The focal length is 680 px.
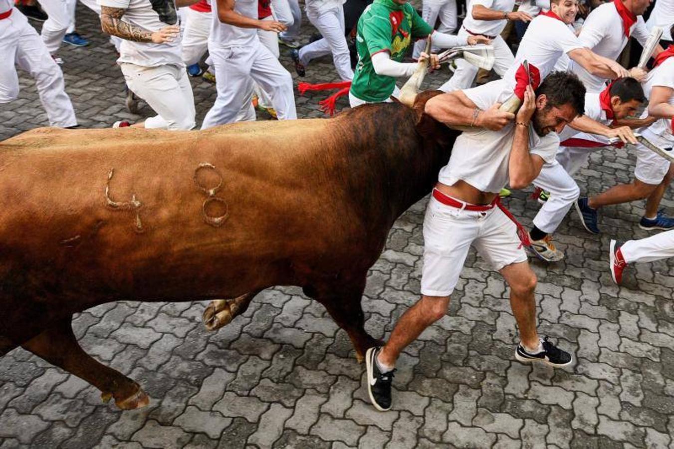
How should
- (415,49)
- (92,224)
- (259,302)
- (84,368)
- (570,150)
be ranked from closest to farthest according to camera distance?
1. (92,224)
2. (84,368)
3. (259,302)
4. (570,150)
5. (415,49)

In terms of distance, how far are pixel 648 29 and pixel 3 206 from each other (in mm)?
6706

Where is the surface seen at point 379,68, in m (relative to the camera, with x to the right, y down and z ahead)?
(0.33, -1.20, 5.21)

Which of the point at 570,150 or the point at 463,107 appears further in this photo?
the point at 570,150

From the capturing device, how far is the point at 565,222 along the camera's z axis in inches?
240

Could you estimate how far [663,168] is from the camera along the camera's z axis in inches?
222

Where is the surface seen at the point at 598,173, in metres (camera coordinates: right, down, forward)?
(2.62, -0.51, 6.78)

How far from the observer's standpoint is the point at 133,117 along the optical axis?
24.4 feet

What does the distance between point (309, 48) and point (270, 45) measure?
1535 millimetres

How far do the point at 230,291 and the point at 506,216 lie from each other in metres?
1.66

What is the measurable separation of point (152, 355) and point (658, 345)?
344 cm

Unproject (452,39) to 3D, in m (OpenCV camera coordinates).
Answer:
(0.97, -1.55, 5.66)

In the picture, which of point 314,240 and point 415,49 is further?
point 415,49

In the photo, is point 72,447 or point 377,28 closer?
point 72,447

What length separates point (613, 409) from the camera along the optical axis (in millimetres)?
4133

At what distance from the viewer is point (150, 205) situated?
3.05m

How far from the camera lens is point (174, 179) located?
3.08m

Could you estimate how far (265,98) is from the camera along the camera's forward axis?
7.46 m

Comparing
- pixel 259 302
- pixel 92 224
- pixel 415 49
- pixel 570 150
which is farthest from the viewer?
pixel 415 49

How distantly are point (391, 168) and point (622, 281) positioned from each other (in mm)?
2781

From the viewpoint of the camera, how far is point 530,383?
429 cm

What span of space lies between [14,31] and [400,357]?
461cm

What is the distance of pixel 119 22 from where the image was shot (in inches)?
209
